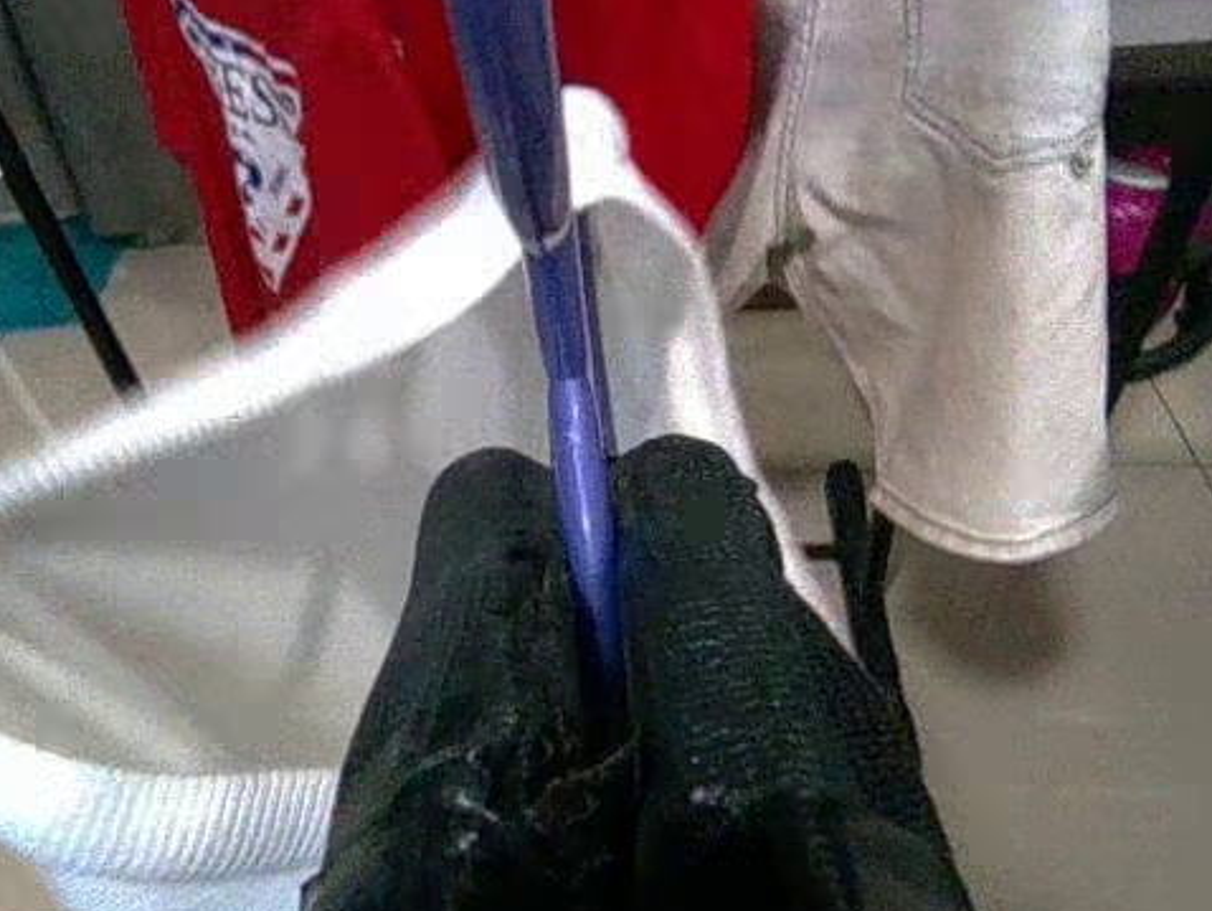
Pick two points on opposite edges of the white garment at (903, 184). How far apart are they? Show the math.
Actual size ~ 20.5 cm
Opposite edges: (733, 186), (1101, 183)
Size in the image = sqrt((1101 - 733)**2 + (186 - 183)**2) = 368 px
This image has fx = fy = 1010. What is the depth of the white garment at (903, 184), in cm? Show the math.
Distance from the camera = focal length * actual size / size in the image = 1010 * 20.5 / 368 = 56.3 cm
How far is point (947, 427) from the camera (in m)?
0.57
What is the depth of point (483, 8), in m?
0.07
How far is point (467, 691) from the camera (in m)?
0.06
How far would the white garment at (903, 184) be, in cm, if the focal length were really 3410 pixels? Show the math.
Distance from the camera = focal length * actual size / size in the image = 3410 * 20.5 / 368 = 190.0 cm
